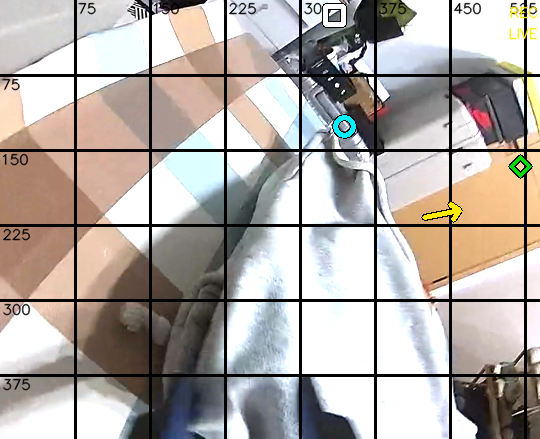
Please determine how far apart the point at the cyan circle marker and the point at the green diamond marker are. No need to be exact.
4 feet
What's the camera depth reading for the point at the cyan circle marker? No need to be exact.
4 feet
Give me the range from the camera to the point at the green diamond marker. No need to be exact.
6 feet
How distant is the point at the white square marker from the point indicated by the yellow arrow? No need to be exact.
4 feet
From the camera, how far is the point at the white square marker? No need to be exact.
4 feet
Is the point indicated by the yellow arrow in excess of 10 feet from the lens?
no
